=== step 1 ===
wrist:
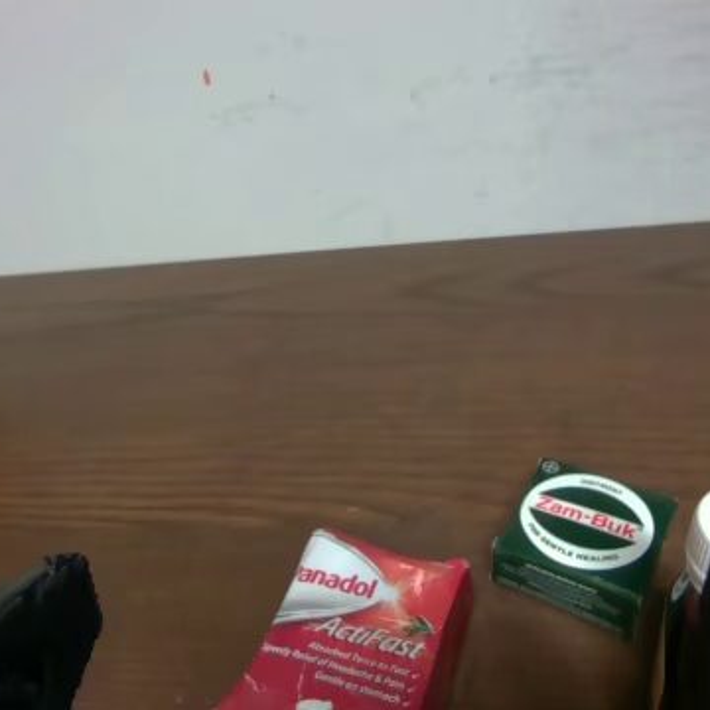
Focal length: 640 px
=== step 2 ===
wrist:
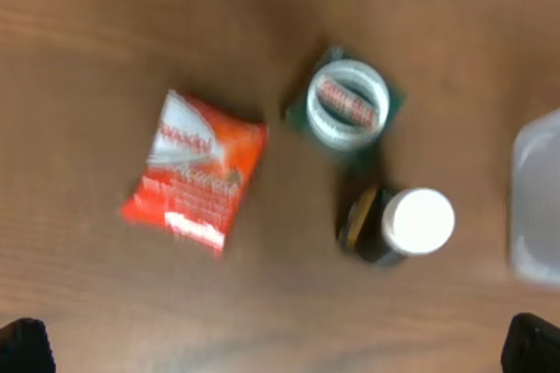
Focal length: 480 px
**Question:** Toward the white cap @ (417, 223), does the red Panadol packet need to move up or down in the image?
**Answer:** down

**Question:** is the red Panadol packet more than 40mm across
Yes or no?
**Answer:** Yes

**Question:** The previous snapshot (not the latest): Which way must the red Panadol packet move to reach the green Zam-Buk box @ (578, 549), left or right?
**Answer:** right

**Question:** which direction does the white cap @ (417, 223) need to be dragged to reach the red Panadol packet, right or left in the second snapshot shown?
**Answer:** left

